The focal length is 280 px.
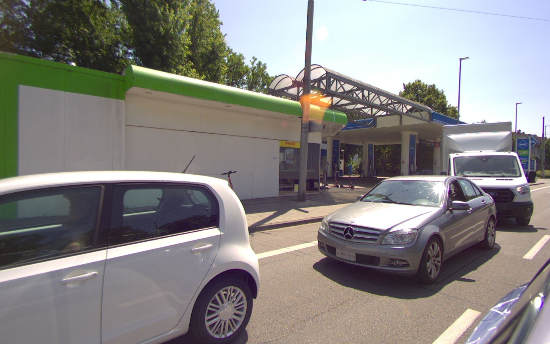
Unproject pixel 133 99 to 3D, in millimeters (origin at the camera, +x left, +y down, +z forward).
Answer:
(4152, -2015, 8545)

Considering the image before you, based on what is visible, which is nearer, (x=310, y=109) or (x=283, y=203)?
(x=283, y=203)

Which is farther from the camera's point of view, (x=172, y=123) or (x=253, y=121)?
(x=253, y=121)

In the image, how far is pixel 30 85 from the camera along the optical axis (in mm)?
6868

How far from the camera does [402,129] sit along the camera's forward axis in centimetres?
2598

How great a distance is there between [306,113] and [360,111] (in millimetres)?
10620

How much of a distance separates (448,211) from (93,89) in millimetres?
8670

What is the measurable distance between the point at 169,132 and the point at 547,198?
66.2 feet

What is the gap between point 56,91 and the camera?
7.18 m

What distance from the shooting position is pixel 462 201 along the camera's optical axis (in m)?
5.07

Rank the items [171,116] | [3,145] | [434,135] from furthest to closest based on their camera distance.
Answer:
[434,135] > [171,116] > [3,145]

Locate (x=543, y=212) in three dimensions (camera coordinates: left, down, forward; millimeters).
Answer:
(-9934, 1552, 10375)

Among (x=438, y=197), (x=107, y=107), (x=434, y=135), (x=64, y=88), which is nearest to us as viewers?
(x=438, y=197)

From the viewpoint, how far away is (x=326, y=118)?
1248 cm

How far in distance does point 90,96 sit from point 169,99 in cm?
221

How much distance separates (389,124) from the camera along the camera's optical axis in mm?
23473

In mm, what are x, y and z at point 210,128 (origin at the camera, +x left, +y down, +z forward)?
(2164, -1389, 10167)

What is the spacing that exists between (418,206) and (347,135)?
28.1m

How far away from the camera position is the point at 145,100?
28.8 feet

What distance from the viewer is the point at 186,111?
9592 millimetres

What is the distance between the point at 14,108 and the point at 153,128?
3.26 meters

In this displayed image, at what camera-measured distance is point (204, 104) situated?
986 centimetres

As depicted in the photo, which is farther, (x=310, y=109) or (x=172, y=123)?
(x=310, y=109)
